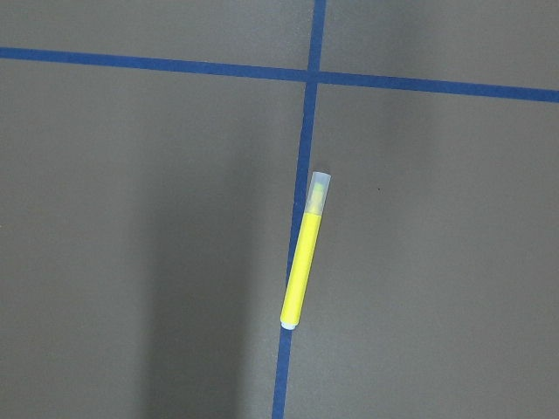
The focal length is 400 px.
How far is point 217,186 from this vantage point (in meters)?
0.352

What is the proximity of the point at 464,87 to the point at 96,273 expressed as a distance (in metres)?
0.357

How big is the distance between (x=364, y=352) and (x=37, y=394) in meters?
0.295

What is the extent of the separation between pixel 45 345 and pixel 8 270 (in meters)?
0.076

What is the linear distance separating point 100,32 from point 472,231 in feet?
1.205

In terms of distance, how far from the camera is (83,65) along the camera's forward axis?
0.358 metres

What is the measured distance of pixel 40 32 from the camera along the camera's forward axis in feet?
1.182

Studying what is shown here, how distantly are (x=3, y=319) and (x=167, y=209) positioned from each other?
181mm

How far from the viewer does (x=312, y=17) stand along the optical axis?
1.139 ft

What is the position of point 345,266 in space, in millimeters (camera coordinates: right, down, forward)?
(56, 50, 346)

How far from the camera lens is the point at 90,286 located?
14.09 inches

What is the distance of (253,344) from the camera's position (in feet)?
1.149

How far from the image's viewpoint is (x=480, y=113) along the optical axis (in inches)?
13.36

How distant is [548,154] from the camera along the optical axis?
0.337 meters

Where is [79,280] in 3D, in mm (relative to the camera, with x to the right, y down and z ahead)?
(-179, 65, 358)

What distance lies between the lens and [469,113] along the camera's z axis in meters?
0.340

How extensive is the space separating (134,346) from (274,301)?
0.131 meters

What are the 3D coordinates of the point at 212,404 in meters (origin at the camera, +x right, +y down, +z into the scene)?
(-0.059, 0.172, 0.352)
